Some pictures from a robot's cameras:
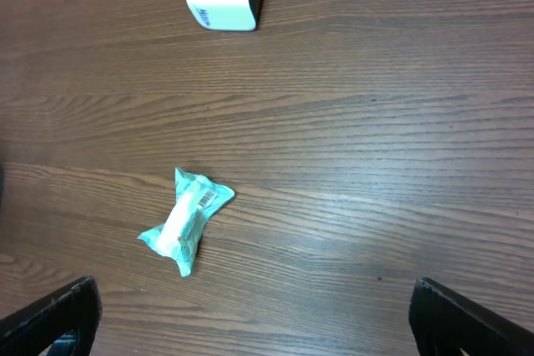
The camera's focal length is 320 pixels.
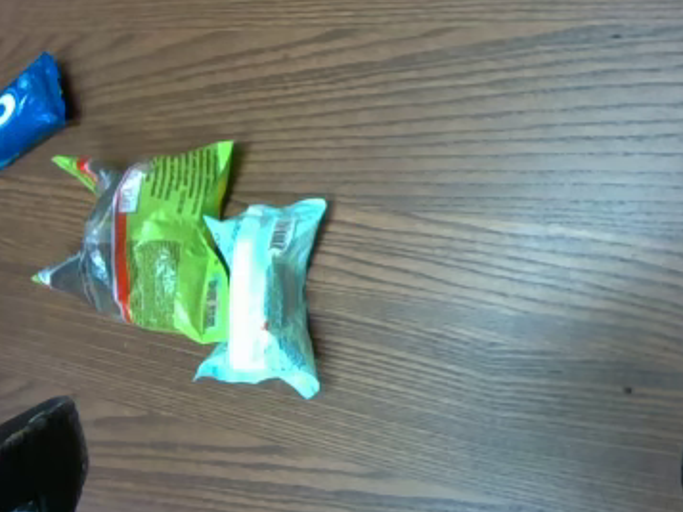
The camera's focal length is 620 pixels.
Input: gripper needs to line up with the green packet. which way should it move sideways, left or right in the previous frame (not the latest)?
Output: left
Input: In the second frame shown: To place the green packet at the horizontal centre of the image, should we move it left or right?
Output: right
